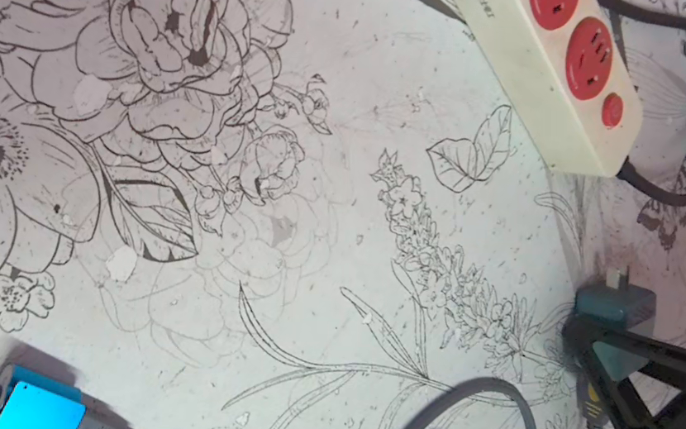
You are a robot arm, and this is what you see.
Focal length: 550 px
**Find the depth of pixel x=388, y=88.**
26.4 cm.

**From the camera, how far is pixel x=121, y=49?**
17.1 cm.

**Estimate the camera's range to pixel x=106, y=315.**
18.6 cm.

